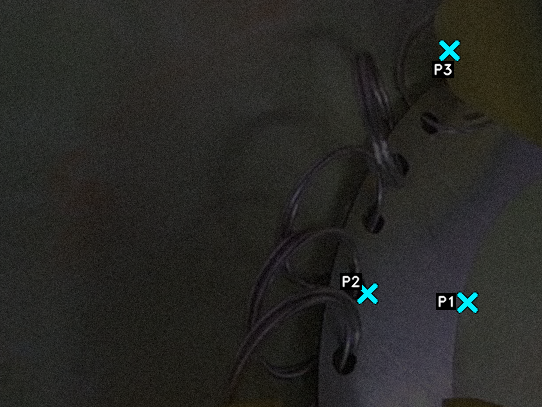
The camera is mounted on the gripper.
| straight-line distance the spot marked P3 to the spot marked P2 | 4.3 centimetres |
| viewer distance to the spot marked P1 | 12.5 centimetres |
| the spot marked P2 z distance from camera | 11.5 centimetres |
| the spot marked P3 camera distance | 11.4 centimetres |
